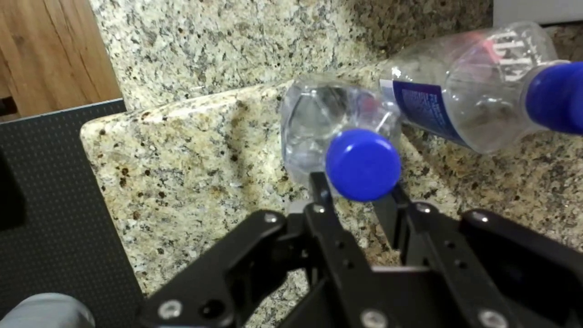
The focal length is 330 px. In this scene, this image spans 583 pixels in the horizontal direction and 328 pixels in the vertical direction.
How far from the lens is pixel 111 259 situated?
128.5cm

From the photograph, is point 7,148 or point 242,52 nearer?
point 242,52

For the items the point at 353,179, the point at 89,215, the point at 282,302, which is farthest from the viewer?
the point at 89,215

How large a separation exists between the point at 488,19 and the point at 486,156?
18.6cm

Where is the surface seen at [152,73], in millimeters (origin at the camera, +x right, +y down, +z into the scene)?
(-164, -107, 391)

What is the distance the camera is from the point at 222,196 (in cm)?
31.9

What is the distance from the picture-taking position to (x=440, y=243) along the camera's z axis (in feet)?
0.327

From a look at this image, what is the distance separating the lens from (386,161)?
0.142 meters

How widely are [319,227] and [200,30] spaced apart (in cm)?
34.0

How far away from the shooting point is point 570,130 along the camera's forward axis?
0.138m

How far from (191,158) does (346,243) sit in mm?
236

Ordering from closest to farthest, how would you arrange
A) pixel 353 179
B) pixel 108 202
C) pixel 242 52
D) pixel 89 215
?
pixel 353 179
pixel 108 202
pixel 242 52
pixel 89 215

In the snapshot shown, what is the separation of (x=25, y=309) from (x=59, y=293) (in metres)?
0.121

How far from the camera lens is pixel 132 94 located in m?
0.396

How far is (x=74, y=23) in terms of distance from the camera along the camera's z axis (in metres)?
1.063

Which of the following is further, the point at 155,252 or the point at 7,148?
the point at 7,148

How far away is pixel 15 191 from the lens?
3.909ft

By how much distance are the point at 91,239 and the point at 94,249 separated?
0.041 meters

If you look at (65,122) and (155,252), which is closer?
(155,252)

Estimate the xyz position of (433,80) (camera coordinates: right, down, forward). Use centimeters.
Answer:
(8.0, -4.8, 19.1)

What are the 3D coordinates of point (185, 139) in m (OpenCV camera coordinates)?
(-0.098, -0.023, 0.302)

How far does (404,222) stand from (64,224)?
1432 mm

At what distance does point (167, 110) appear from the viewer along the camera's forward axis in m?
0.298
